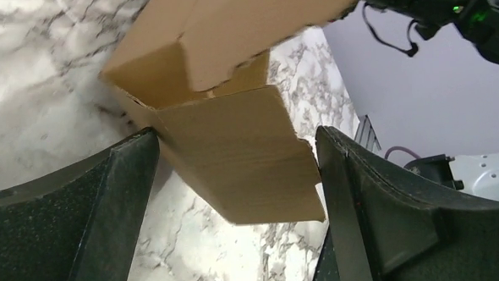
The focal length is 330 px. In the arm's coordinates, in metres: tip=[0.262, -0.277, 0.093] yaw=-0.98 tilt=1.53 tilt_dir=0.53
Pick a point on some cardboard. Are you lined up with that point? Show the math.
Cardboard: at (241, 128)
Spot straight below the gripper: (119, 174)
Gap right in the image ≈ -0.013 m (measured in the arm's xy plane; from this camera angle, the point appears right of the landing spot)
Gap up in the image ≈ -0.007 m (measured in the arm's xy plane; from this camera angle, the point appears above the landing spot)
Image right, in the arm's axes = (cos(yaw), sin(yaw)) = (cos(-0.98), sin(-0.98)) = (0.557, -0.830)
Image up, in the arm's axes = (-sin(yaw), cos(yaw)) = (0.830, 0.557)
Move = gap right × image right + gap up × image up = -0.013 × (0.557, -0.830) + (-0.007) × (0.830, 0.557) = (-0.013, 0.007) m
Target = tip + move = (0.262, -0.277) + (-0.013, 0.007) = (0.249, -0.270) m
Distance to move = √((-0.013)² + 0.007²) = 0.015 m
Lined up (within 0.02 m)? 0.015 < 0.02, so yes
